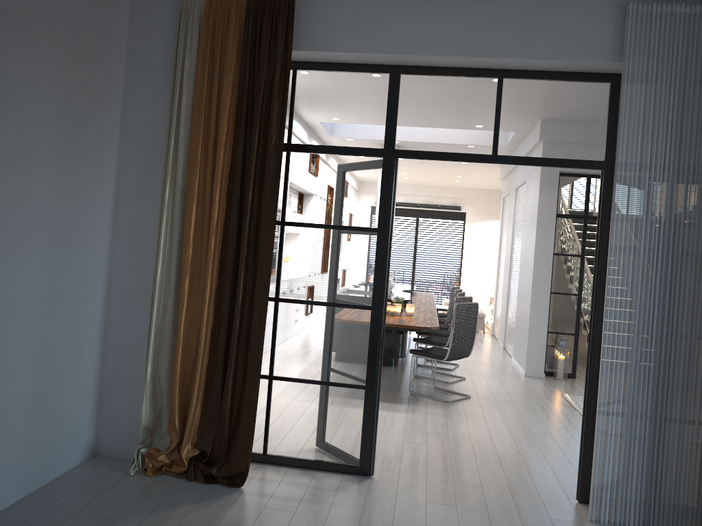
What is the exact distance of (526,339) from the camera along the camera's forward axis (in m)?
8.04

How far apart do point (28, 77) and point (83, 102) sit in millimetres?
492

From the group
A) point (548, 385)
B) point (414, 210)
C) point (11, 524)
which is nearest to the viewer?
point (11, 524)

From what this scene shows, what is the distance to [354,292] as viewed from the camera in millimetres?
4009

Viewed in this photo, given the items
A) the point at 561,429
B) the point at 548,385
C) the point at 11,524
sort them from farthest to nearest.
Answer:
the point at 548,385, the point at 561,429, the point at 11,524

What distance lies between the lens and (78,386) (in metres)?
3.74

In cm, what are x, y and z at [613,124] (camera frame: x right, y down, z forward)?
(164, -77, 381)

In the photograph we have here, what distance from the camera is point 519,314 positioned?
8.78 metres

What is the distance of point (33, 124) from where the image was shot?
10.3 ft

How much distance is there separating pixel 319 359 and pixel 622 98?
8.10 ft

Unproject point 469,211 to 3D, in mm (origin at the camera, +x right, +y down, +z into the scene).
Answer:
(3167, -942, 16277)

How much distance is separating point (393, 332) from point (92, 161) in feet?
15.8

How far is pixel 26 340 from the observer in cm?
321

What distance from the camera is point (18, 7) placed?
2.96m

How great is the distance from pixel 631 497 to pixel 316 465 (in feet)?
6.29

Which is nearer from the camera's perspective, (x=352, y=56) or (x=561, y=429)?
(x=352, y=56)

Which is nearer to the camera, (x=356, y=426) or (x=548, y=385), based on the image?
(x=356, y=426)

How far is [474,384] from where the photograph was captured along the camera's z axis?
23.4ft

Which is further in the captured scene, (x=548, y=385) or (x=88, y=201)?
(x=548, y=385)

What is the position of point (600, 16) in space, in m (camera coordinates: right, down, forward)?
(1.48, -1.38, 3.62)

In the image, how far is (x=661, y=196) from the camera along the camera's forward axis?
11.6ft

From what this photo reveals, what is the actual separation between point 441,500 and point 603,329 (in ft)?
4.63

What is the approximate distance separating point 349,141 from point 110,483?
2553 mm
